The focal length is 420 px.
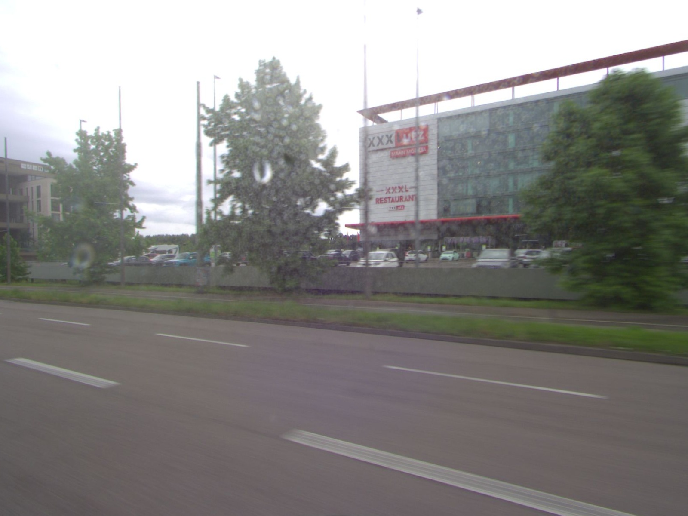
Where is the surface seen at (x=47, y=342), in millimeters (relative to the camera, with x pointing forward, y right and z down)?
(8576, -6130, 1678)

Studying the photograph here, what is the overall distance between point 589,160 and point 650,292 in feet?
12.3

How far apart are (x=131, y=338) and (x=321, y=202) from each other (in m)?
14.0

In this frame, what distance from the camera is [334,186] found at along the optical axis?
19334 millimetres

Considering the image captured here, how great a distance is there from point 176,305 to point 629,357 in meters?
12.6

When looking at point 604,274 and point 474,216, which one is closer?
point 604,274

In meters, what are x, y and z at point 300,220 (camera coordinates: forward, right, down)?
(20.33, -2.11, -1.73)

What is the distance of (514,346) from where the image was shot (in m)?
8.21

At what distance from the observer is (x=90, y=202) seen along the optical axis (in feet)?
86.8

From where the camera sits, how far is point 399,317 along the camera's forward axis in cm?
1023

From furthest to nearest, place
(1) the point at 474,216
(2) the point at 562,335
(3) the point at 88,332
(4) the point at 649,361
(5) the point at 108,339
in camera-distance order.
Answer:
(1) the point at 474,216 → (3) the point at 88,332 → (5) the point at 108,339 → (2) the point at 562,335 → (4) the point at 649,361

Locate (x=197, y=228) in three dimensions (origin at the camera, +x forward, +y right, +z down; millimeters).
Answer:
(20021, -6993, -1338)

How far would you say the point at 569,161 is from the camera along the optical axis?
12.3 metres

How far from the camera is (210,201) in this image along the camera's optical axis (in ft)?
56.6

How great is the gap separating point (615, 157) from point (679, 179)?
206 cm

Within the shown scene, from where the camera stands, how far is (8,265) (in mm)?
35532

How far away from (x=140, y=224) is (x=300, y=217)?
14.7 metres

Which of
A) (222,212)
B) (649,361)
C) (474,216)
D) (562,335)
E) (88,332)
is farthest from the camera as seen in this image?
(474,216)

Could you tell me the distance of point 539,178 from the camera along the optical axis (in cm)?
1347

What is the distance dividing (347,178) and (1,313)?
46.8 ft

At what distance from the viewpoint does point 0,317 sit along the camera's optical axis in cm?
1287

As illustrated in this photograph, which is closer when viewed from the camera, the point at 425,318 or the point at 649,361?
the point at 649,361

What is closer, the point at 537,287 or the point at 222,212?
the point at 222,212
